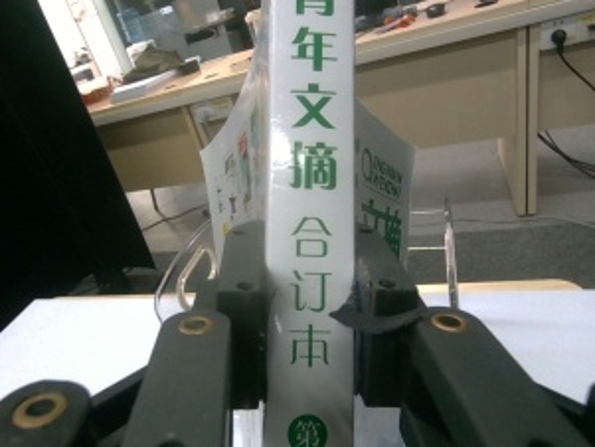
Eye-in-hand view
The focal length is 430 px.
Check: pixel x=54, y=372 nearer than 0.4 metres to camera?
No

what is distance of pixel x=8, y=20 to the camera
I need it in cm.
128.3

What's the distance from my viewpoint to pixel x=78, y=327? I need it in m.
0.600

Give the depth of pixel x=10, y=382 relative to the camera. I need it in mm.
524

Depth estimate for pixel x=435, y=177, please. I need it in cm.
205.1

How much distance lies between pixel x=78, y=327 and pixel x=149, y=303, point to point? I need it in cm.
10.9

